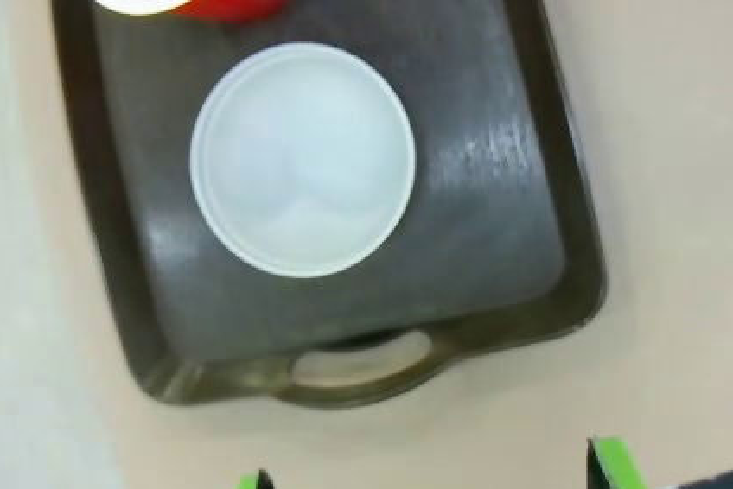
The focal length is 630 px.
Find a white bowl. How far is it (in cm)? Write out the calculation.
Position in the image: (299, 139)
Endpoints: (302, 44), (302, 277)
Size in the image = 277 - 44 = 233 px
Actual size ~ 11.6 cm
Depth = focal length * actual size / size in the image = 630 * 11.6 / 233 = 31.4 cm
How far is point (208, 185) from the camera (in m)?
0.309
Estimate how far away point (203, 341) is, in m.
0.374
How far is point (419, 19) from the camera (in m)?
0.333
